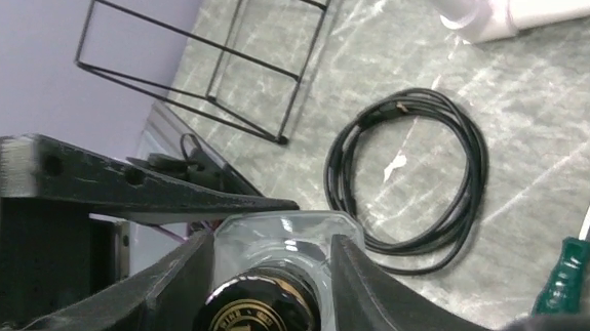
I need the approach-axis distance from the fingertips to the screwdriver. In mm, please. Return JSON.
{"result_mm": 56}

How much left-right adjustment before the fingers are lined up with the screwdriver? In mm, please. Return JSON. Count right as positive.
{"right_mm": 193}

